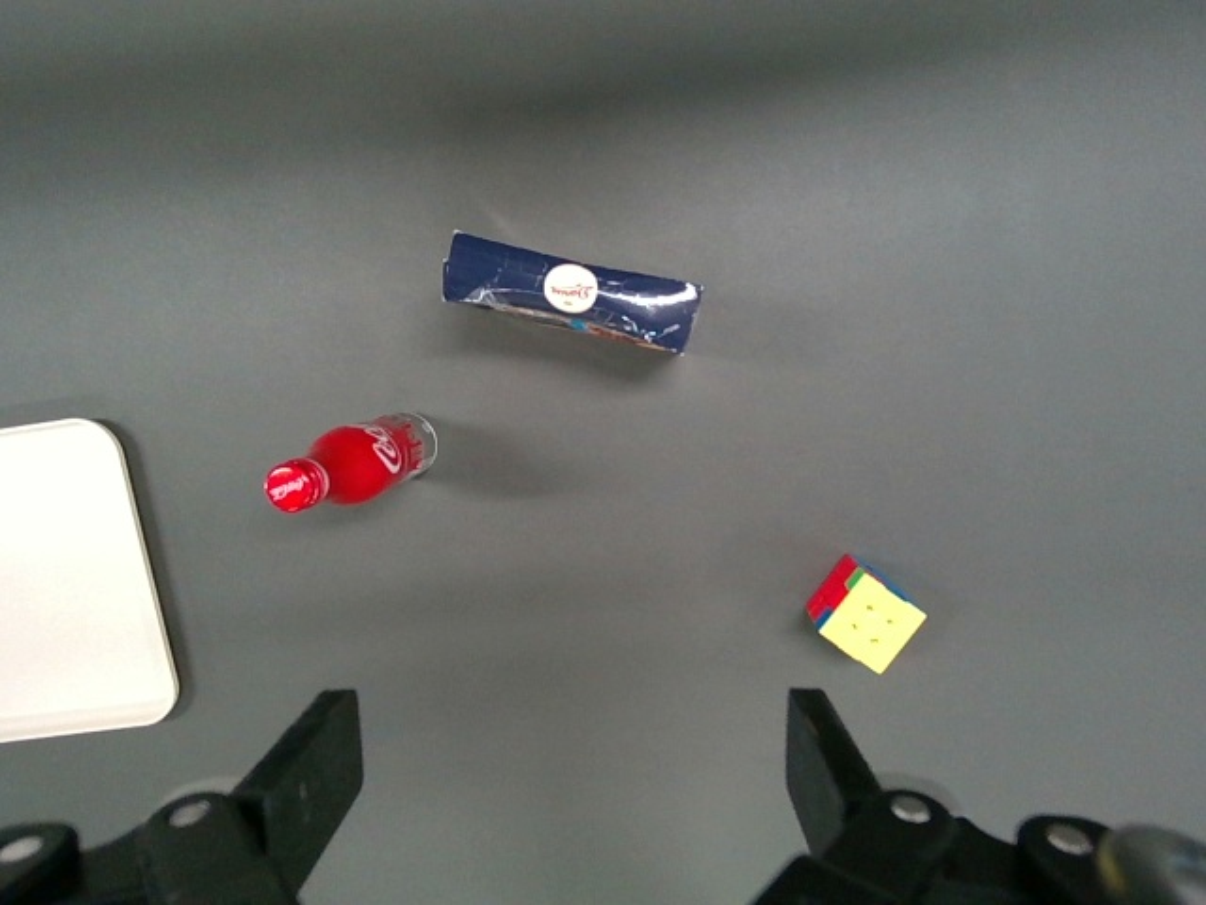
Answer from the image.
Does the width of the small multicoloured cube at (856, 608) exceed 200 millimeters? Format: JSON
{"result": false}
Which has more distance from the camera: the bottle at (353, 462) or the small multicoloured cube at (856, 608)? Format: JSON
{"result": "small multicoloured cube"}
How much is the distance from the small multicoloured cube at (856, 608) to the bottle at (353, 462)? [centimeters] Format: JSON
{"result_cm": 36.1}
